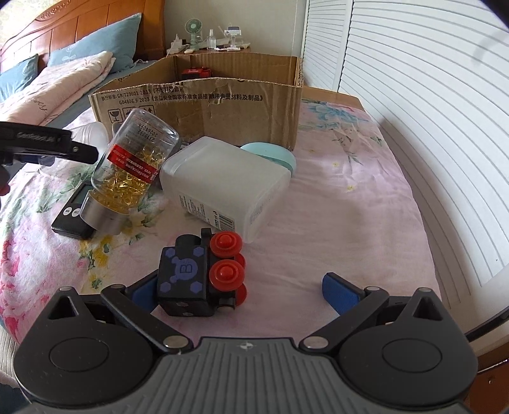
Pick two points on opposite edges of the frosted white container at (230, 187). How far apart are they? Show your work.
True size ~ 6.2 cm
Opposite edges: (203, 220), (239, 148)
Apparent size = sqrt((239 - 203)**2 + (220 - 148)**2) = 80 px
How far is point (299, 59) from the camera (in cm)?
33.4
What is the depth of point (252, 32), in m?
1.14
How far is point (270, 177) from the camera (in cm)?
16.2
